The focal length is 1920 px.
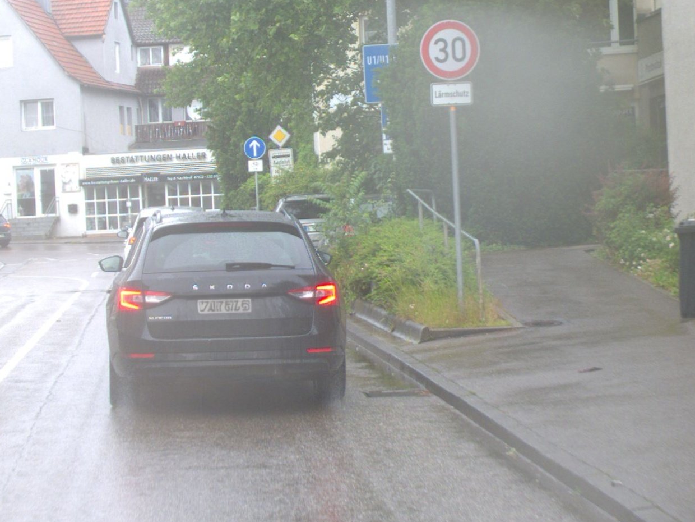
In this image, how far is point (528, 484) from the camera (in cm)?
1069

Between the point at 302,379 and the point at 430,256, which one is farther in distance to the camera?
the point at 430,256

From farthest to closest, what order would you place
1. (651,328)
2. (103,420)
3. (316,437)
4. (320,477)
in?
(651,328)
(103,420)
(316,437)
(320,477)

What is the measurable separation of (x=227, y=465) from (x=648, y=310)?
8972 millimetres

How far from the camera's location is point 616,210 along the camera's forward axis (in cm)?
2356

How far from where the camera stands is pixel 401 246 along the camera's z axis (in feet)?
75.6

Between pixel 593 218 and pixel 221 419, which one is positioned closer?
pixel 221 419

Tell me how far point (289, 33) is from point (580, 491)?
25.0 metres

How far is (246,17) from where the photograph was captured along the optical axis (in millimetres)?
34561

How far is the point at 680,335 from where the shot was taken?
17.6 m

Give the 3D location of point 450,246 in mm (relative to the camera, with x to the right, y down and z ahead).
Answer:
(1200, -168, 22453)

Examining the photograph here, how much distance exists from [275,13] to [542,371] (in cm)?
1761

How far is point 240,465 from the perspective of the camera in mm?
11397

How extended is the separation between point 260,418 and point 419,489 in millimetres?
3443

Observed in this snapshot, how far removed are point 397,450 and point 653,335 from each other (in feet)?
20.5

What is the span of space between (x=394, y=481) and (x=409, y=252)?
1187 centimetres

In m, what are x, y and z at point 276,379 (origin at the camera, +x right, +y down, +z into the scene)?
(-0.49, 0.81, 13.23)

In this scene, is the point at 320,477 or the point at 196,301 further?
the point at 196,301

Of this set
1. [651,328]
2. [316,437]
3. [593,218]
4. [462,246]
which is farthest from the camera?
[593,218]

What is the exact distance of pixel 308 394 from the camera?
13.9 metres

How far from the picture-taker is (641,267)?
75.4ft

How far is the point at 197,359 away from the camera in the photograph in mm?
13168

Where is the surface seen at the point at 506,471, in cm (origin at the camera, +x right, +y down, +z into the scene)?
(92, 120, 1111)
